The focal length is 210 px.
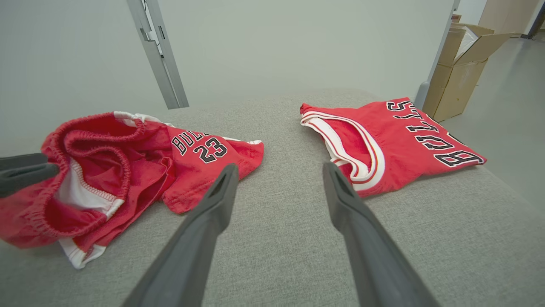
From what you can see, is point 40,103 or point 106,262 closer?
point 106,262

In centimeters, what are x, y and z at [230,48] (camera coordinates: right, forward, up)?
(-13.1, 66.5, 33.3)

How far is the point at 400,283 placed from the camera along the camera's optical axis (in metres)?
0.054

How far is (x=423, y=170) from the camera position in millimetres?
248

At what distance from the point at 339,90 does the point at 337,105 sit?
110 millimetres

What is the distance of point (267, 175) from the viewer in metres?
0.264

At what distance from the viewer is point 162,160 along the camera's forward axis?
23.8 centimetres

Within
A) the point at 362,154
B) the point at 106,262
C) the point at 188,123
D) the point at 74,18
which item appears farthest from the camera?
the point at 74,18

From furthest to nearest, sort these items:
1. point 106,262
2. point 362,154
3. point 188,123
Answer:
point 188,123, point 362,154, point 106,262

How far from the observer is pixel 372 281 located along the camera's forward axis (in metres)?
0.058

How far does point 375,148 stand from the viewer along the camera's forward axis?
0.267m

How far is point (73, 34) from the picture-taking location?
56.7cm

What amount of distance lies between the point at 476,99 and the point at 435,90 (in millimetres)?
596

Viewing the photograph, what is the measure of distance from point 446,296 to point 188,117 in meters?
0.432

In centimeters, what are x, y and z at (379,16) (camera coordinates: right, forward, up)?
(36.2, 68.4, 45.6)

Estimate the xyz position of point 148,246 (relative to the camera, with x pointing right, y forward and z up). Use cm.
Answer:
(-11.8, 19.9, -8.9)

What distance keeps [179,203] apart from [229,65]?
0.587 meters

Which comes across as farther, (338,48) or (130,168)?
(338,48)

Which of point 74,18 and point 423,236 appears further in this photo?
point 74,18

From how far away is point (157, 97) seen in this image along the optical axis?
71.6 cm

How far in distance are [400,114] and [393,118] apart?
0.107 feet

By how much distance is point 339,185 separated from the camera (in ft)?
0.298

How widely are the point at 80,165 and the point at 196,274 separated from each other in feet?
0.706
